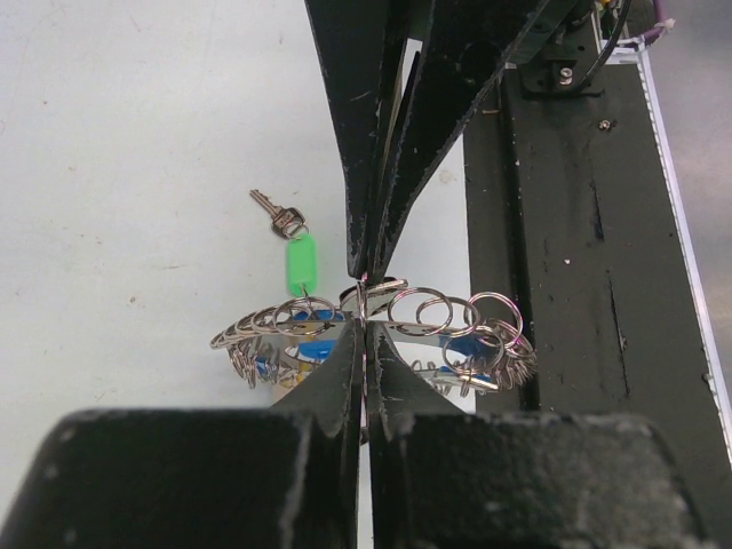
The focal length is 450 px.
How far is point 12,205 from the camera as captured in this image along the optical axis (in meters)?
0.353

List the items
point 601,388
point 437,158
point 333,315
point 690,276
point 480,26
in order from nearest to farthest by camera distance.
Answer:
point 480,26 < point 437,158 < point 333,315 < point 601,388 < point 690,276

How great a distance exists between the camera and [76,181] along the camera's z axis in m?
0.360

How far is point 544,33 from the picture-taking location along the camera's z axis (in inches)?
15.45

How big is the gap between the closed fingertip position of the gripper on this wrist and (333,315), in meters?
0.022

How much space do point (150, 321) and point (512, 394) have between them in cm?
26.1

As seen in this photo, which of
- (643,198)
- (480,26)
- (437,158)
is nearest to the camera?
(480,26)

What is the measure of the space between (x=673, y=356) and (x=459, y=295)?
0.501 feet

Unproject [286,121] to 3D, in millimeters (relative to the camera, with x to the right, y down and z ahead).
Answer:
(-71, -133, 380)

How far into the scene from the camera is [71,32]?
0.416 metres

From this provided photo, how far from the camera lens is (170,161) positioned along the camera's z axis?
36.7 cm

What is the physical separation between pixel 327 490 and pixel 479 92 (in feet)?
0.275

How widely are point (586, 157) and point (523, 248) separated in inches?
3.97

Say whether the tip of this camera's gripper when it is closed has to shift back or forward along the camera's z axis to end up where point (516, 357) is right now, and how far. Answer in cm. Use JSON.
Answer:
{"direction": "forward", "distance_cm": 4.0}

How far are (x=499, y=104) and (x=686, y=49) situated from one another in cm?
18.2

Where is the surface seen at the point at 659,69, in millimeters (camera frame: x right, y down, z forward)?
(259, -187, 396)

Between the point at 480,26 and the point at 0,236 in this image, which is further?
the point at 0,236

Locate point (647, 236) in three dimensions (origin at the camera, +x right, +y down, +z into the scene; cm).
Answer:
(21.3, -3.2, 33.9)

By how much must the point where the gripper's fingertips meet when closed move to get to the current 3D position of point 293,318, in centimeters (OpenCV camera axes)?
(-2.9, -0.2, 2.8)

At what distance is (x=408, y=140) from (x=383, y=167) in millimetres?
13

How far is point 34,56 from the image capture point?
1.332 feet

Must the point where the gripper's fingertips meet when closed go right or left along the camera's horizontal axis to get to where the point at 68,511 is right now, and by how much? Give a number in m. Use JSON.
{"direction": "left", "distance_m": 0.019}

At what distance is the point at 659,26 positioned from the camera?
407 mm

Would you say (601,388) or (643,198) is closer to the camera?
(601,388)

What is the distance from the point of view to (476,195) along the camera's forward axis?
36.2 cm

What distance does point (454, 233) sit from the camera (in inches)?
13.61

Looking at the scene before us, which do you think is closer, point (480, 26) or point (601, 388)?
point (480, 26)
